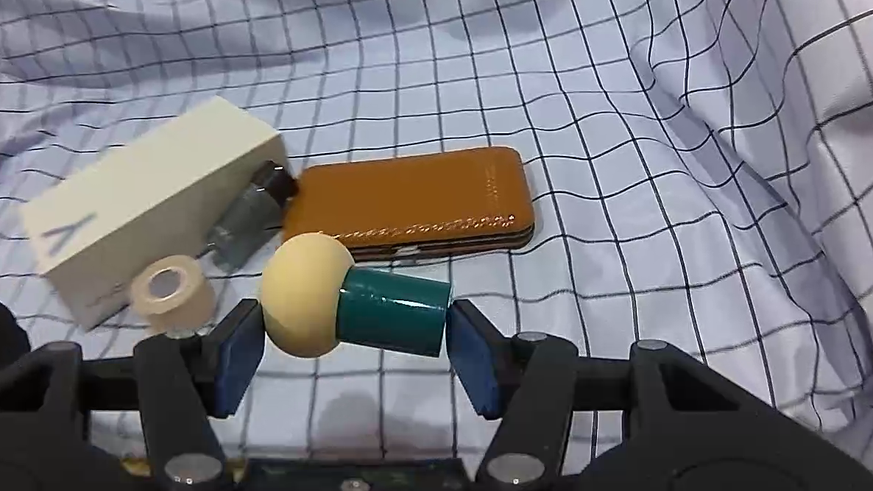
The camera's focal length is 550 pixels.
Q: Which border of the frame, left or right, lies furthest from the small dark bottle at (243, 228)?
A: right
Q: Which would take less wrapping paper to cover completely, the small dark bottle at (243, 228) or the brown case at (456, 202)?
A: the small dark bottle
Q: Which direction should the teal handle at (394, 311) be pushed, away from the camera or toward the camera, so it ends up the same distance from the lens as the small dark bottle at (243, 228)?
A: away from the camera
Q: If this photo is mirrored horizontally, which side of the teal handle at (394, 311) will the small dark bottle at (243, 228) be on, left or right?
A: right
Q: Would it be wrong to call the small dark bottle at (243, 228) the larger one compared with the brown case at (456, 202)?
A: yes
